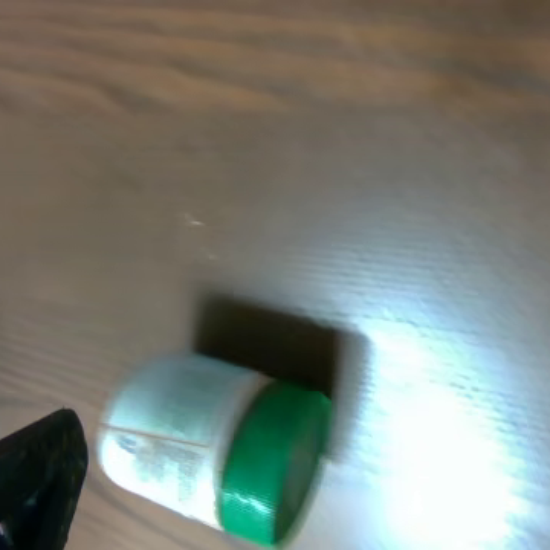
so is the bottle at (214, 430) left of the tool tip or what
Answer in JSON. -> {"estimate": true}
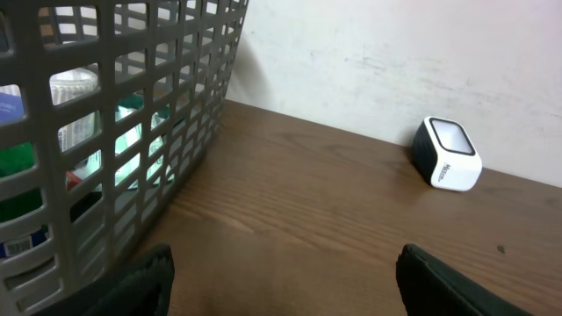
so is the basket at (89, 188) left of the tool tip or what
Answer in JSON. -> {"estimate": true}
